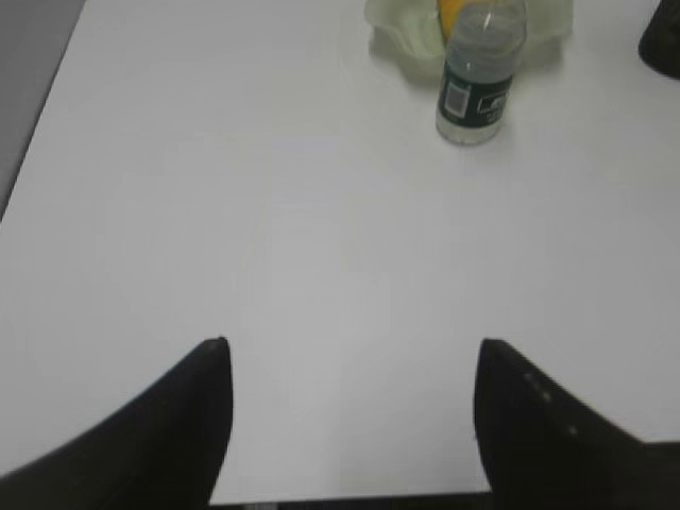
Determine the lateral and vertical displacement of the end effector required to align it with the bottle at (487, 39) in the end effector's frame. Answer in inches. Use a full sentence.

In the gripper frame, pointing the fingers straight at the bottle at (487, 39) calls for a shift of 4.1 inches to the right and 2.8 inches up.

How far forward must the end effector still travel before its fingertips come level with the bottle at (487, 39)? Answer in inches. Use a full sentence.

The axial distance from the jaws to the bottle at (487, 39) is 12.4 inches.

